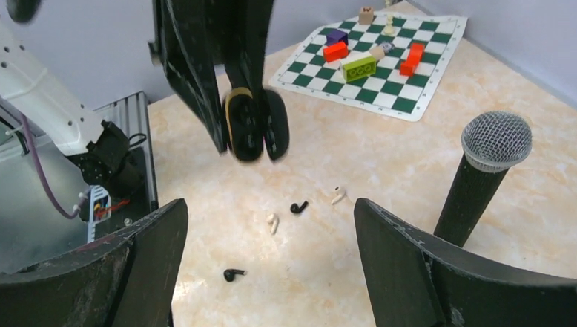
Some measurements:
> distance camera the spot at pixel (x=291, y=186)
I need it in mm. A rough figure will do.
544 mm.
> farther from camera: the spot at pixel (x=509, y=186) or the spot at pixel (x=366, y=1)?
The spot at pixel (x=366, y=1).
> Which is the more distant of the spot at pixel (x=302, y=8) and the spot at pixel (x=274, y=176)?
The spot at pixel (x=302, y=8).
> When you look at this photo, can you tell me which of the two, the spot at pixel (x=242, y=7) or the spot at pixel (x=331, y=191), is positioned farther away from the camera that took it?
The spot at pixel (x=331, y=191).
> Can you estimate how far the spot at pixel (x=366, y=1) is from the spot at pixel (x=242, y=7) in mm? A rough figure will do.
765 mm.
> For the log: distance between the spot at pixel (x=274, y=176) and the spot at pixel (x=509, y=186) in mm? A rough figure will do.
359 mm.
